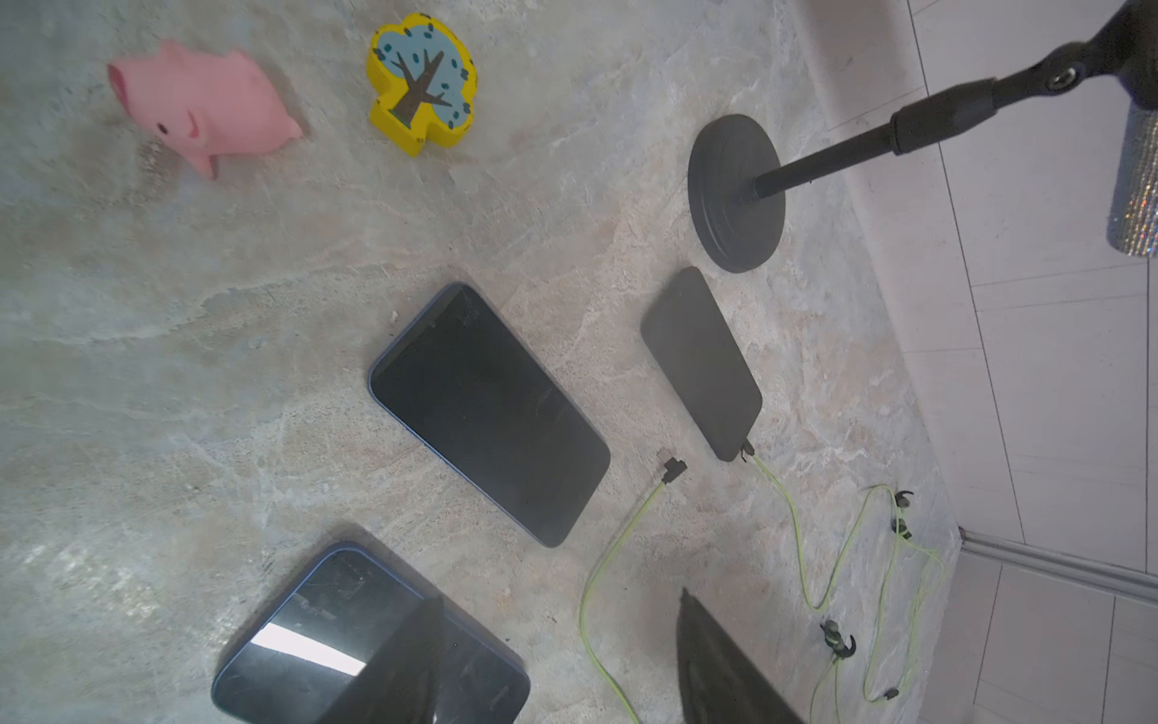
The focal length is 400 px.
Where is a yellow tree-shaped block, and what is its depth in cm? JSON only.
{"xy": [420, 66], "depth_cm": 18.3}
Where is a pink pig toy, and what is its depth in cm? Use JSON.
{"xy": [202, 99], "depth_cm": 13.4}
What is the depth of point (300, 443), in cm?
17.3
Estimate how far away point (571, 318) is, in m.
0.247
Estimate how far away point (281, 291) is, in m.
0.168
